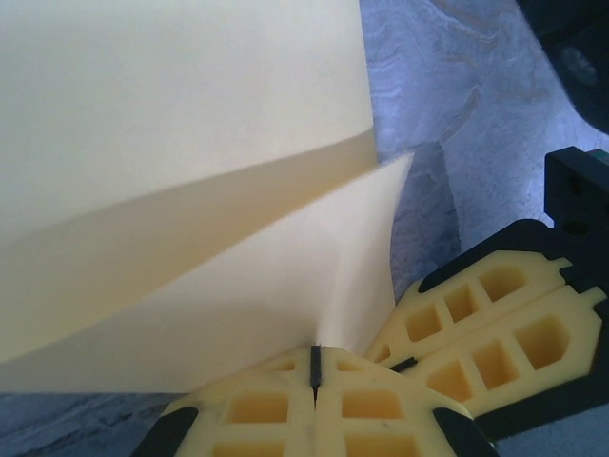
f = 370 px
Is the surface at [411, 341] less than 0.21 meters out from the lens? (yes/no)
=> Yes.
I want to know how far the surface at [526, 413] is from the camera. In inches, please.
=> Around 2.8 inches.
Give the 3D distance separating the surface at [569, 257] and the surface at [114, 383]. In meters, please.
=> Roughly 0.101 meters.
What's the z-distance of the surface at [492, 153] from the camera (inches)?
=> It's roughly 5.4 inches from the lens.
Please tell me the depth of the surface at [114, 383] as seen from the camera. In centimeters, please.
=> Approximately 6.4 centimeters.
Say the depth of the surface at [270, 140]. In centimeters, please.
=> It's 7.5 centimeters away.
